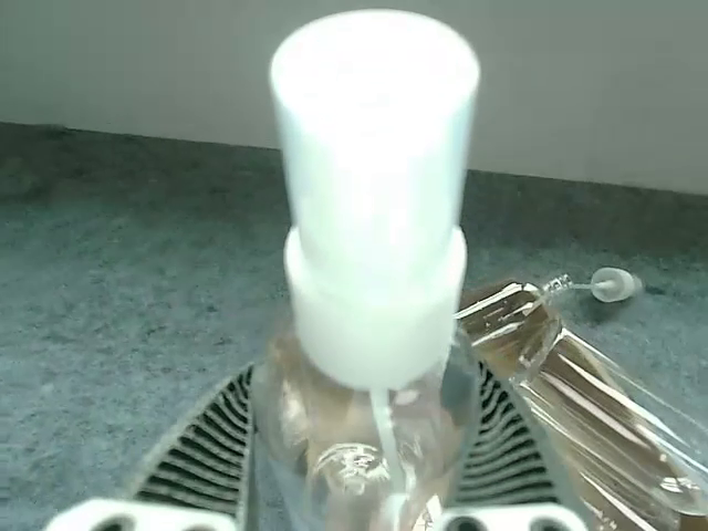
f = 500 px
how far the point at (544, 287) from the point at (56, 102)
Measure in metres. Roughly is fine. Around 0.43 metres.
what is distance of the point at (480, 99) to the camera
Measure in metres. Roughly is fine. Around 0.40 metres.
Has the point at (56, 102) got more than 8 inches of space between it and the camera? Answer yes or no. yes
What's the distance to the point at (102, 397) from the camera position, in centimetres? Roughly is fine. Around 27 centimetres.
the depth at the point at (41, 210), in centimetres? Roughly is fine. 36 centimetres.
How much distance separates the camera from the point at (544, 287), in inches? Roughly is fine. 14 inches or so.
